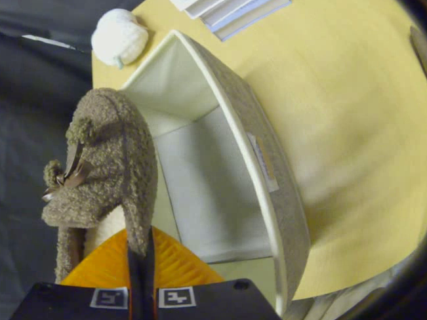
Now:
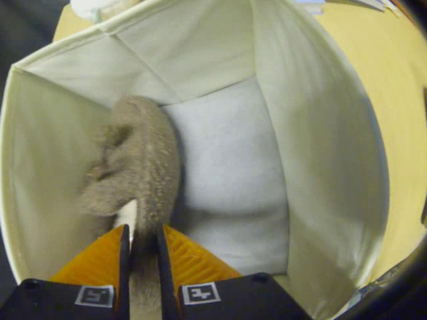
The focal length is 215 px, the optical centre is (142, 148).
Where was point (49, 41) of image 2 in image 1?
[92, 83]
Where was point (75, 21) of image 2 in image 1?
[105, 69]
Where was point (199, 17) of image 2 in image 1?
[169, 71]
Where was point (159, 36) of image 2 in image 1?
[152, 89]
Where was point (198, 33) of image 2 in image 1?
[175, 79]
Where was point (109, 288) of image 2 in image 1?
on the gripper
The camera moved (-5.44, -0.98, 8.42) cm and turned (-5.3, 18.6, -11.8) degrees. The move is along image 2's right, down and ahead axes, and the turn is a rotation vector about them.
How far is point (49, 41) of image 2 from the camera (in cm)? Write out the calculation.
Match in image 1: (92, 83)
Lens distortion: too large to triangulate
Depth ≈ 59.3 cm
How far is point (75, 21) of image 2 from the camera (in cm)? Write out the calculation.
Match in image 1: (105, 69)
Lens distortion: too large to triangulate
Depth ≈ 42.7 cm
